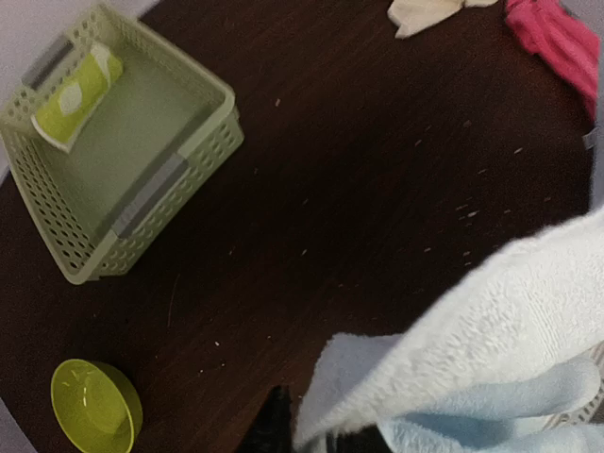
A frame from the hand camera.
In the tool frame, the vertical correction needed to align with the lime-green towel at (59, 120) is 3.8 inches up.
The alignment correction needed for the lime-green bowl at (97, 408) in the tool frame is 9.4 inches to the left and 7.8 inches down.
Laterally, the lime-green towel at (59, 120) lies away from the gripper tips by 11.9 inches to the left.
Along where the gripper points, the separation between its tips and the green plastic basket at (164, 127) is 10.7 inches.
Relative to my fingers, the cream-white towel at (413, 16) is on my right.
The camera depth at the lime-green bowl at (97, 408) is 10.4 inches.
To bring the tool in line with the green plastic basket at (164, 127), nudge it left.
